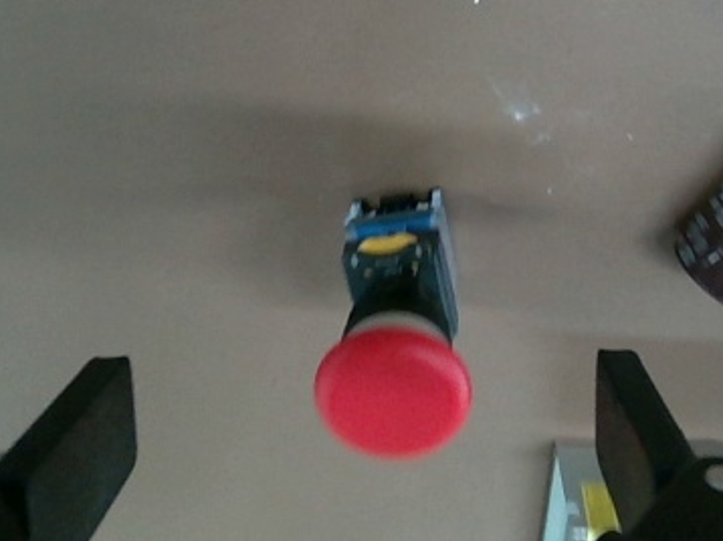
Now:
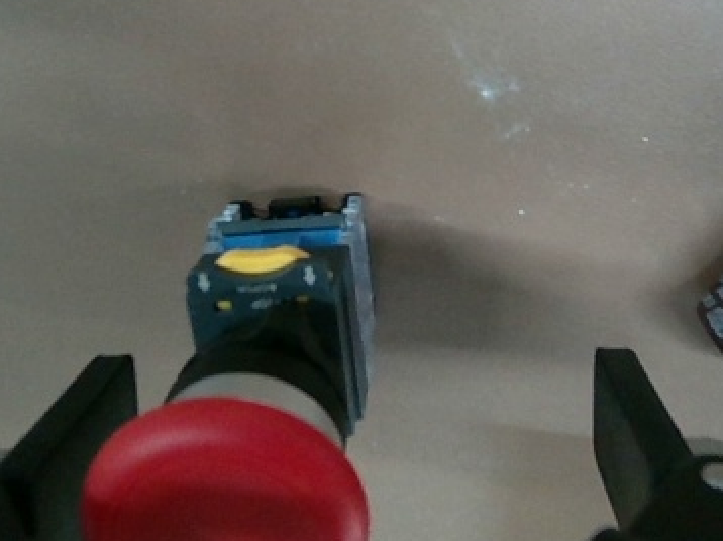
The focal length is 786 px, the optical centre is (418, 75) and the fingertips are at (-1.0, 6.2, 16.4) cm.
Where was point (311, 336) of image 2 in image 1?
[424, 287]
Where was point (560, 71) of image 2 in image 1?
[567, 98]
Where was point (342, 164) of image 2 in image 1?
[425, 170]
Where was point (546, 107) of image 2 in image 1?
[560, 122]
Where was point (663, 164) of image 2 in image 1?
[643, 151]
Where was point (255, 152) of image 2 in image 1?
[365, 167]
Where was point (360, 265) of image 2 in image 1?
[445, 236]
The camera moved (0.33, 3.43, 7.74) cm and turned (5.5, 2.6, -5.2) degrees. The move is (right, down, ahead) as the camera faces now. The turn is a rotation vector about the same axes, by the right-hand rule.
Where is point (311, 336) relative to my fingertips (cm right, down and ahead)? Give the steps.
In image 1: (424, 287)
Lens distortion: small
Without the rotation = (424, 287) rotated by (-5.5, -2.6, 5.2) degrees = (365, 369)
Parallax in x = 365 - 311 = 54 px
Pixels from centre = 365 - 418 = -53 px
Depth = (focal length · move right - pixels from centre · move ahead) / parallax = (786 · 0.33 - (-53) · 7.74) / 54 = (259.38 - (-410.22)) / 54 = 669.6 / 54 = 12.4 cm
Right of the camera = (x - centre x) · depth / focal length = (311 - 418) · 12.4 / 786 = -1.7 cm
Down from the camera = (y - centre y) · depth / focal length = (336 - 75) · 12.4 / 786 = 4.1 cm
From the fingertips = (right, down, depth) - fingertips = (-1.7, 4.1, 12.4) - (-1.0, 6.2, 16.4) = (-0.7, -2.1, -4.0) cm
If I closed now, would that point be between the fingertips? no
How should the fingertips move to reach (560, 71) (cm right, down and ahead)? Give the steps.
In image 1: (567, 98)
Lens distortion: small
Without the rotation = (567, 98) rotated by (-5.5, -2.6, 5.2) degrees = (525, 185)
Parallax in y = 185 - 71 = 114 px
Pixels from centre = 185 - 75 = 110 px
Depth = (focal length · move down - pixels from centre · move ahead) / parallax = (786 · 3.43 - 110 · 7.74) / 114 = (2695.98 - 851.4) / 114 = 1844.58 / 114 = 16.2 cm
Right of the camera = (x - centre x) · depth / focal length = (560 - 418) · 16.2 / 786 = 2.9 cm
Down from the camera = (y - centre y) · depth / focal length = (71 - 75) · 16.2 / 786 = -0.1 cm
From the fingertips = (right, down, depth) - fingertips = (2.9, -0.1, 16.2) - (-1.0, 6.2, 16.4) = (3.9, -6.3, -0.2) cm
If I closed now, would that point be between the fingertips? no
